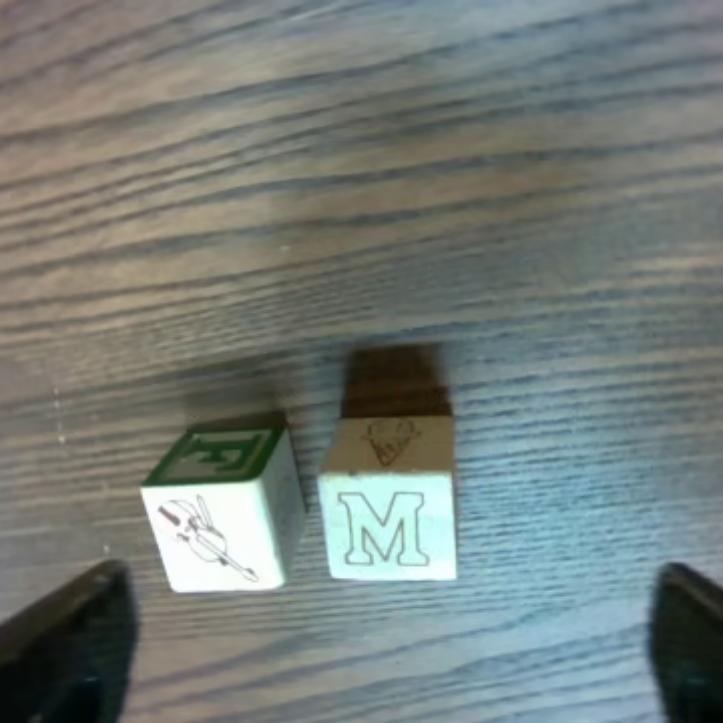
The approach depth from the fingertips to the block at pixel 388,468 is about 2.0 in.
